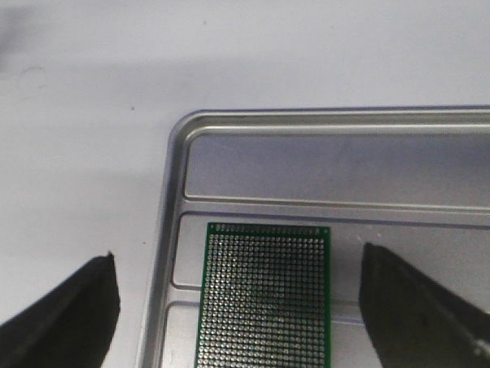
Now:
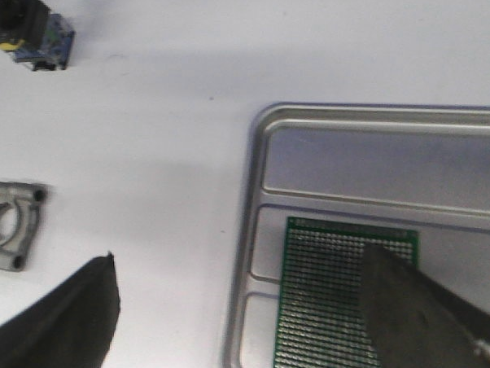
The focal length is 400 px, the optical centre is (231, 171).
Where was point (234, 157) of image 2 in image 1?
[155, 166]
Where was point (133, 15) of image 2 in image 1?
[51, 27]
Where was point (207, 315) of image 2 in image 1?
[127, 329]
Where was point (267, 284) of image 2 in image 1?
[188, 292]
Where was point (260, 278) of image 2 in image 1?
[182, 287]
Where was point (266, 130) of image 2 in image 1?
[187, 138]
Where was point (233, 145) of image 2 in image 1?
[154, 154]
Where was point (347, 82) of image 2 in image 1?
[262, 89]
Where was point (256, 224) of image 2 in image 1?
[177, 231]
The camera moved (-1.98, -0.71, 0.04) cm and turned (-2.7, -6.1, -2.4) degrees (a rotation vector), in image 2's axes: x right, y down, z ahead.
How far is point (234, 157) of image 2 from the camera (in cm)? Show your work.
Same point in image 1: (155, 166)
Lens distortion: small
Without the rotation = (155, 166) rotated by (2.7, 6.1, 2.4) degrees = (199, 145)
Shift in x = 199 - 234 = -35 px
Pixels from centre = 199 - 231 = -32 px
Depth = (focal length × move right - pixels from centre × move ahead) / shift = (400 × (-1.98) - (-32) × 0.04) / (-35) = (-792 - (-1.28)) / (-35) = -790.72 / (-35) = 22.6 cm
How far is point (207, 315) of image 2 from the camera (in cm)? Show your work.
Same point in image 1: (127, 329)
Lens distortion: small
Without the rotation = (127, 329) rotated by (2.7, 6.1, 2.4) degrees = (167, 301)
Shift in x = 167 - 207 = -40 px
Pixels from centre = 167 - 231 = -64 px
Depth = (focal length × move right - pixels from centre × move ahead) / shift = (400 × (-1.98) - (-64) × 0.04) / (-40) = (-792 - (-2.56)) / (-40) = -789.44 / (-40) = 19.7 cm
